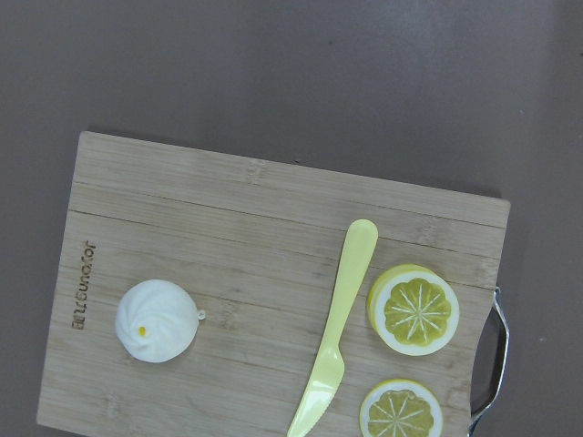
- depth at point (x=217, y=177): 32 centimetres
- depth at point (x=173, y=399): 33 centimetres
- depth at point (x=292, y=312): 32 centimetres
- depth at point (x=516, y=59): 31 centimetres
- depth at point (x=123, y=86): 34 centimetres
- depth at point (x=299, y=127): 33 centimetres
